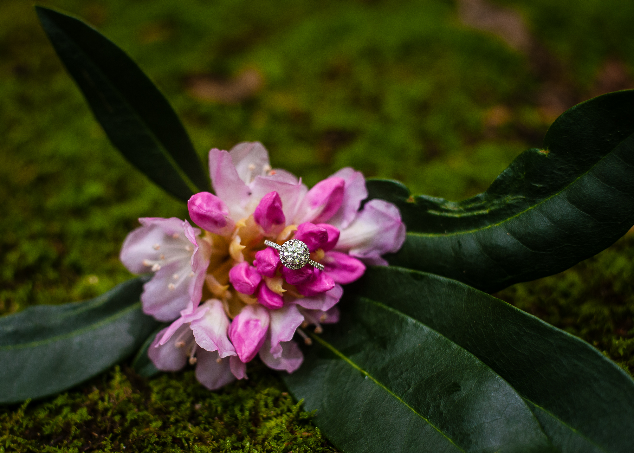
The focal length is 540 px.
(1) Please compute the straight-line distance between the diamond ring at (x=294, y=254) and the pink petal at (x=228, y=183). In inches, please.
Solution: I'd say 1.2 in.
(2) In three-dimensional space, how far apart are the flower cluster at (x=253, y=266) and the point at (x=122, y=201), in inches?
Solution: Estimated: 4.4 in.
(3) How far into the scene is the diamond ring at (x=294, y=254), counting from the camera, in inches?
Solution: 5.7 in from the camera.
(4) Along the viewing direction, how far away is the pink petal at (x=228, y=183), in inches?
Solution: Maybe 6.2 in.
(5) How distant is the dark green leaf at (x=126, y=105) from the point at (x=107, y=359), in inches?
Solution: Around 3.3 in.
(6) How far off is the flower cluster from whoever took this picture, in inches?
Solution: About 6.1 in.
